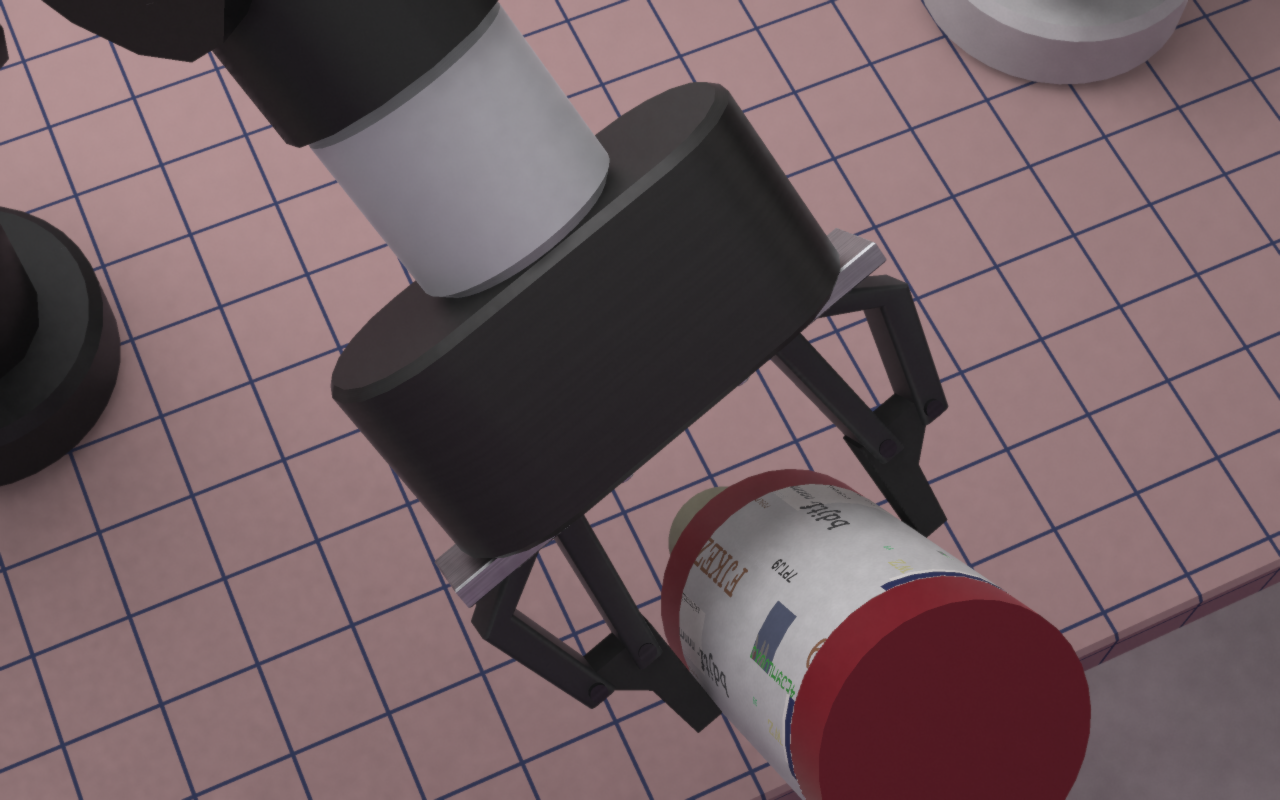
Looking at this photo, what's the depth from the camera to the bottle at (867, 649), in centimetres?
39.9 cm
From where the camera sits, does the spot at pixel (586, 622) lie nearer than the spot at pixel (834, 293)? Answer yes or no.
no
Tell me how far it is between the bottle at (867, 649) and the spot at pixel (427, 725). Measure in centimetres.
26.2 cm
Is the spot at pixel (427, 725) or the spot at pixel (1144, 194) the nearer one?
the spot at pixel (427, 725)
